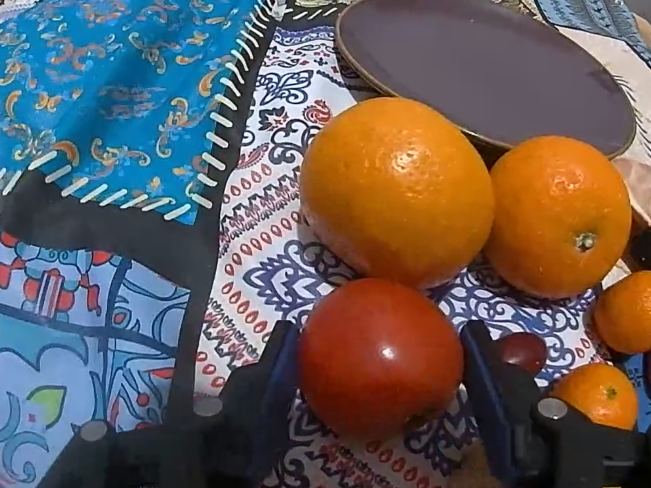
If the image were rotated by four quarter turns, would the dark red grape at pixel (522,353) sit on the left or right? -> Right.
A box must be placed so both the red tomato at pixel (379,359) and the dark red grape at pixel (522,353) are to its left in the image. Which one should it sit just beside, the dark red grape at pixel (522,353) or the red tomato at pixel (379,359)? -> The dark red grape.
